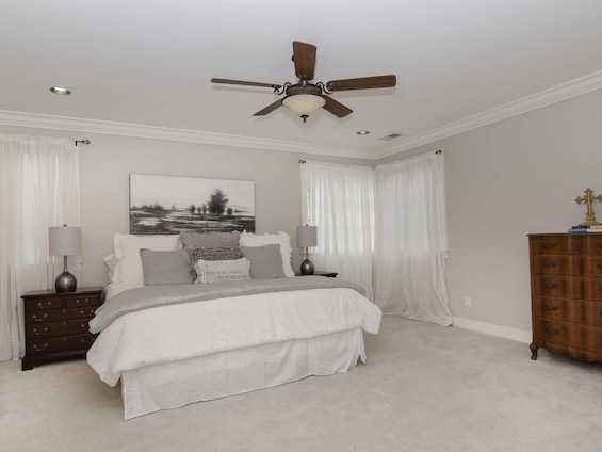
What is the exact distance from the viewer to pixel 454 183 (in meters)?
4.71

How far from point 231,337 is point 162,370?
19.6 inches

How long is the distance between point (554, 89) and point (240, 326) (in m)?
3.51

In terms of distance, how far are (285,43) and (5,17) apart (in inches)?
65.6

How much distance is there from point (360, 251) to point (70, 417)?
4109mm

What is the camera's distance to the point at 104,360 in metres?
2.52

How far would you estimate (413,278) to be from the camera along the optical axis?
5.21 metres

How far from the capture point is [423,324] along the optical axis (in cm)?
483

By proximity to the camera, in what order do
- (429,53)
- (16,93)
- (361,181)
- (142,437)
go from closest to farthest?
(142,437), (429,53), (16,93), (361,181)

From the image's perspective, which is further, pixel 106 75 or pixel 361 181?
pixel 361 181

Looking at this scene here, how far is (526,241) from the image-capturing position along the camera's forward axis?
12.8 ft

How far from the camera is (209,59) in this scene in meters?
2.87

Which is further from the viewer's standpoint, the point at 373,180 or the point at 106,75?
the point at 373,180

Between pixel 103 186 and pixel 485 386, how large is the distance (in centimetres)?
417

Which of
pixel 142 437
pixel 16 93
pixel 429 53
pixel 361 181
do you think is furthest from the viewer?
pixel 361 181

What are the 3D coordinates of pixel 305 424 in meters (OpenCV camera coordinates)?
(0.03, 1.20, 2.33)

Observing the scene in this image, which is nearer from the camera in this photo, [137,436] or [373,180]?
[137,436]

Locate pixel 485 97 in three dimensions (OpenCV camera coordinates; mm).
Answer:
(1806, -1257, 3748)

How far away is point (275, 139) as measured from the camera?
5127 mm

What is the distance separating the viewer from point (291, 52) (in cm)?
279

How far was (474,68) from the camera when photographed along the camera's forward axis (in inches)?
122

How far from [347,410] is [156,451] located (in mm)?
1159

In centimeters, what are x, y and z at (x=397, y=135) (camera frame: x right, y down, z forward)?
(129, -120, 511)
